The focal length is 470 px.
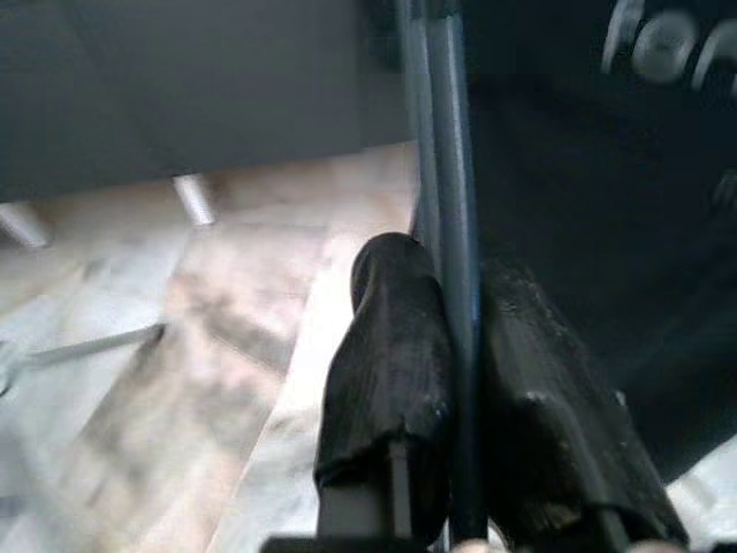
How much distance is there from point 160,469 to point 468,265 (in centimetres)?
84.6

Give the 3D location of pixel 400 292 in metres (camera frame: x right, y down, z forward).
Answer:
(0.004, 0.003, 0.066)

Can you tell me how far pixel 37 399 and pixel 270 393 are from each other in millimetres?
446

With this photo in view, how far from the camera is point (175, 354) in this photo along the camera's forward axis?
2.908 ft

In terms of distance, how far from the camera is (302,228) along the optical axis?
3.440 ft

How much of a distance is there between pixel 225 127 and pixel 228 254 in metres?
0.308

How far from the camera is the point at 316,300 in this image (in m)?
0.925

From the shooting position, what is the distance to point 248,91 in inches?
30.38

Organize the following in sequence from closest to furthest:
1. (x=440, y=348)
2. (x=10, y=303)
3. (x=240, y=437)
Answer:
(x=440, y=348) → (x=240, y=437) → (x=10, y=303)

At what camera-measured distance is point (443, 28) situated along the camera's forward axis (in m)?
0.071

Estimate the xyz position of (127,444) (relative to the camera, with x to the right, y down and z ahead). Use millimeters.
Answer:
(-416, 294, 792)

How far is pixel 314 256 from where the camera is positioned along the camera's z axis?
3.264ft

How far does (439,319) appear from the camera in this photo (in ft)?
0.209

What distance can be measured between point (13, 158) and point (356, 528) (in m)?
1.011

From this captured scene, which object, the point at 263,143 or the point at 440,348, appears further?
the point at 263,143

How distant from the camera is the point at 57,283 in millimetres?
1026

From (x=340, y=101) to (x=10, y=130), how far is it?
0.564 metres

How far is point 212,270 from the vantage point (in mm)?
1003

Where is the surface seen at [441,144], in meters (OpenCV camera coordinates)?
(0.011, -0.020, 0.071)

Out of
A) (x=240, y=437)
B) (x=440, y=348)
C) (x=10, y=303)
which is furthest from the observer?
(x=10, y=303)

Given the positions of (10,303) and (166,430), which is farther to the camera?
(10,303)

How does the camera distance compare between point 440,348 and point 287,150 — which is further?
point 287,150

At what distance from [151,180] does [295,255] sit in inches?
12.39
